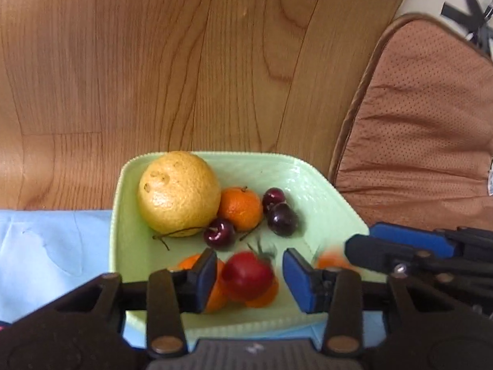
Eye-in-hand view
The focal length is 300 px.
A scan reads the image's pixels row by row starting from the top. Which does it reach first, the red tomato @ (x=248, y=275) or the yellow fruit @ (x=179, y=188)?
the yellow fruit
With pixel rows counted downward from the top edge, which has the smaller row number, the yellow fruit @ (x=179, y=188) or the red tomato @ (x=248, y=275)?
the yellow fruit
